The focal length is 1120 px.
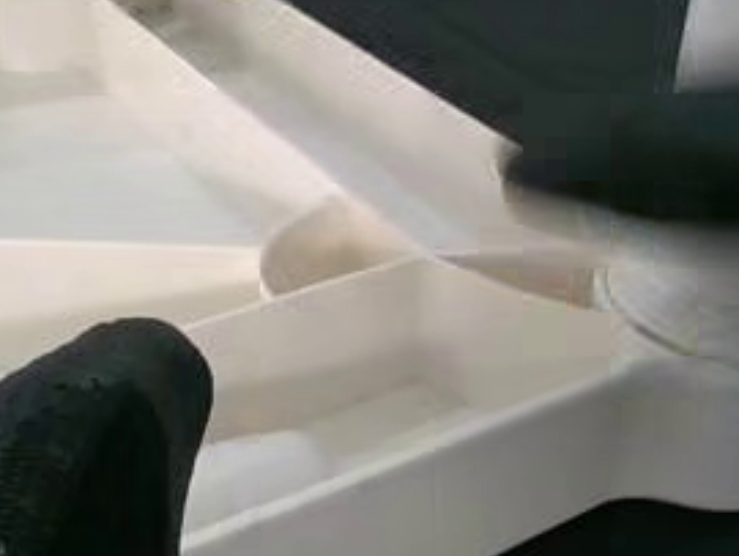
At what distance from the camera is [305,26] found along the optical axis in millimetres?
342

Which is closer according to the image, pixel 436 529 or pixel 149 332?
pixel 149 332

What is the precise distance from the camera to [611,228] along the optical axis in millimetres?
171

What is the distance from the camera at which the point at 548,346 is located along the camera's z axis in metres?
0.22

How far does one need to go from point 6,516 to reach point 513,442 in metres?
0.13

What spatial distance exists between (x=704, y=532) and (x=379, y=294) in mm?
79

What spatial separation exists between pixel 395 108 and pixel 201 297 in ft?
0.33

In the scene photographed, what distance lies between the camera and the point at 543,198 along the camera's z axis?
0.575 ft

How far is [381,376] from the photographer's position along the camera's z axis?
0.23 meters

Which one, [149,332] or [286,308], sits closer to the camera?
[149,332]

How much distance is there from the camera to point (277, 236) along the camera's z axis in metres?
0.24

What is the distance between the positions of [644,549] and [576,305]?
48 millimetres

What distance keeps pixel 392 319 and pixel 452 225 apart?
0.07 m

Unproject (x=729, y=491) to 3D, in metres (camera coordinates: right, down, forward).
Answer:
(0.070, 0.041, 0.213)

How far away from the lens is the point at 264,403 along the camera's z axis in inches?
8.63

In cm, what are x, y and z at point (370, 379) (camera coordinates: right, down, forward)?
(0.1, 2.1, 23.3)

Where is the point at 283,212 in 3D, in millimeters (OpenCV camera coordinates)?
(-21, -17, 283)

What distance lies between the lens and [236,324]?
208 millimetres

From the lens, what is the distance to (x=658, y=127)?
15.8 cm

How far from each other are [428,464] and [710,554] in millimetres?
69
